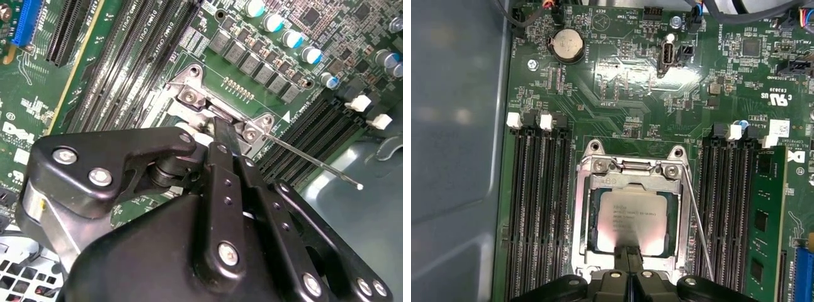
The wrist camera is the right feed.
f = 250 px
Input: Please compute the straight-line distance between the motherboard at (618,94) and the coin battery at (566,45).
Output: Close to 4.7 centimeters.
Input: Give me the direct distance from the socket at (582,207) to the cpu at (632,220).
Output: I get 3.4 centimeters.
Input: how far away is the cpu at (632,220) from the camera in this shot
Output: About 15.9 centimeters.
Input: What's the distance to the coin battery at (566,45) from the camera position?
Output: Somewhere near 16.3 centimeters.
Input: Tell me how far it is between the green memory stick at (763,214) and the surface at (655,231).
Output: Somewhere around 6.5 centimeters.
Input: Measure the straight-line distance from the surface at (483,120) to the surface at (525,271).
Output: Roughly 10.2 centimeters in a straight line.
